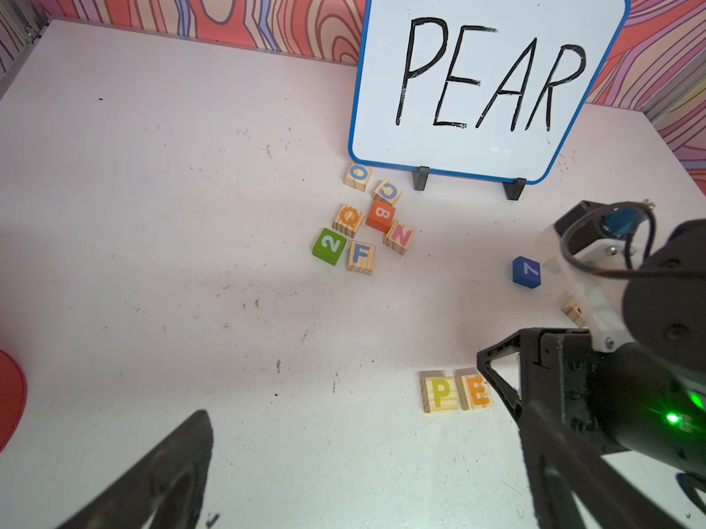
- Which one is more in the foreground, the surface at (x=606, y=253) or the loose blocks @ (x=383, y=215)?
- The surface at (x=606, y=253).
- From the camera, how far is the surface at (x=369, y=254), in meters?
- 0.341 m.
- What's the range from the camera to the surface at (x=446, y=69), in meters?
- 0.345 m.
